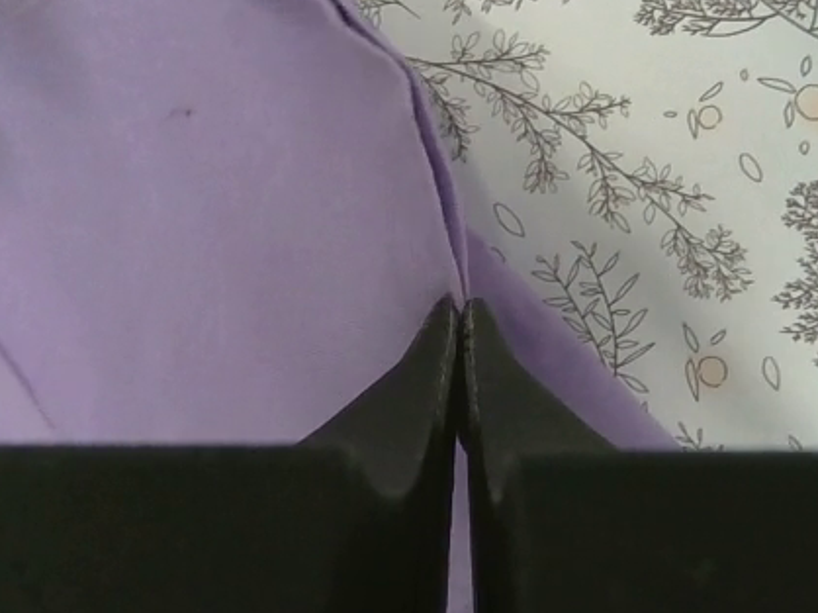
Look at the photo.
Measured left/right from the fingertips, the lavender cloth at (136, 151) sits 9 centimeters left.
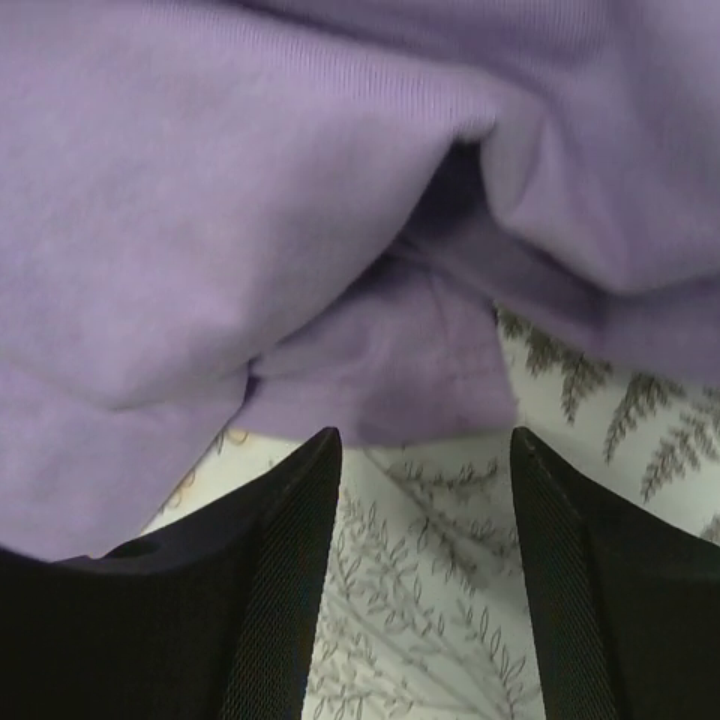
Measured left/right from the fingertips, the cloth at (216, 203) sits 4 centimeters left.
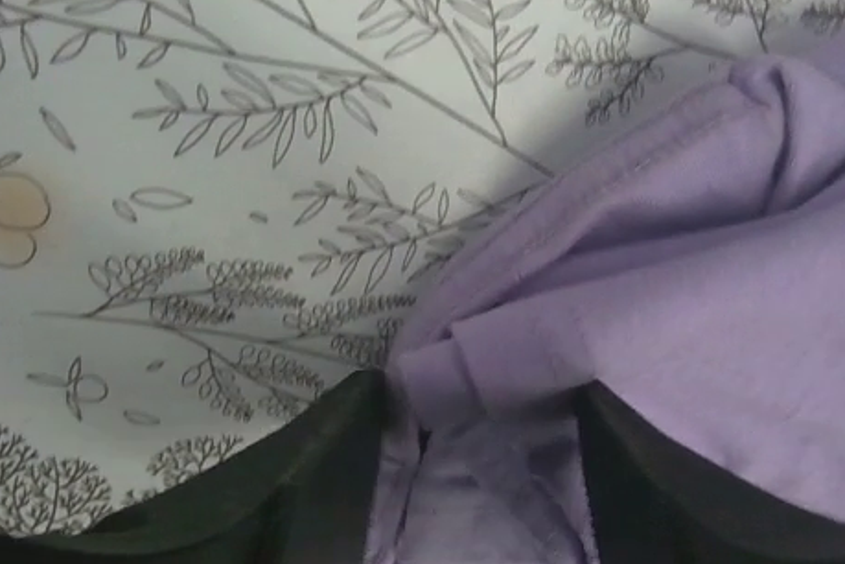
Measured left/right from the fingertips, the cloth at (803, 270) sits 6 centimeters right.
